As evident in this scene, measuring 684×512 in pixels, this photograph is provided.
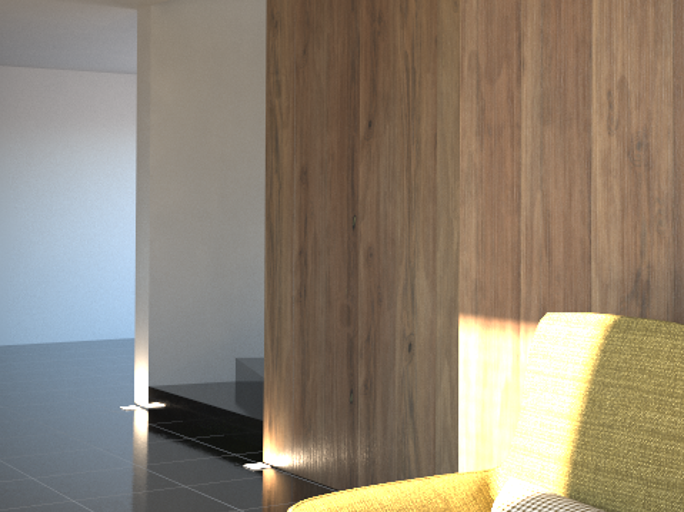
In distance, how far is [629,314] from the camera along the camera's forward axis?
3353mm

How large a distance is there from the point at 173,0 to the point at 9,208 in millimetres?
4506

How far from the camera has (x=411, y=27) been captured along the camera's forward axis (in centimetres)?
554

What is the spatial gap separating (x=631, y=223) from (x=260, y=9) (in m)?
5.73

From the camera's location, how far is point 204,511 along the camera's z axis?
18.7 feet

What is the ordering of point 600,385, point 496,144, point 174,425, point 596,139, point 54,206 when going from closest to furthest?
1. point 600,385
2. point 596,139
3. point 496,144
4. point 174,425
5. point 54,206

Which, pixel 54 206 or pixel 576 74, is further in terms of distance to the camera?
pixel 54 206

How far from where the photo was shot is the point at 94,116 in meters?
12.7

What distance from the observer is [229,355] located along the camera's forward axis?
872cm

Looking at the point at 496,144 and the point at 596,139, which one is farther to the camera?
the point at 496,144

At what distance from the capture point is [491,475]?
3327mm

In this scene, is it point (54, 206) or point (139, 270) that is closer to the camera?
point (139, 270)

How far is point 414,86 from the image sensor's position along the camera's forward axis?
5.53 meters

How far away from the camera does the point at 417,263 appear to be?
18.2ft

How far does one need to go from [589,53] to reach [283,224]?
3245 millimetres

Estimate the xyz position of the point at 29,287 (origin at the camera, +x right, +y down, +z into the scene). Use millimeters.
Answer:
(-3042, 301, 12386)

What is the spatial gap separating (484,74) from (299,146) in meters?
2.62

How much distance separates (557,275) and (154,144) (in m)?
5.27

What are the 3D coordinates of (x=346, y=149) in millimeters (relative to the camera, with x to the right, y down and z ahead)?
(21, -511, 6005)

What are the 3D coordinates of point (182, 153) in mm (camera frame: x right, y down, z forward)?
(-1078, -695, 8521)

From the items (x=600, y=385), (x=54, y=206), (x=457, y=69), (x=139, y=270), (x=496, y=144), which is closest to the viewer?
(x=600, y=385)

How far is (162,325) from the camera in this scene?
8.51m

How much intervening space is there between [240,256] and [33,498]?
3080 mm
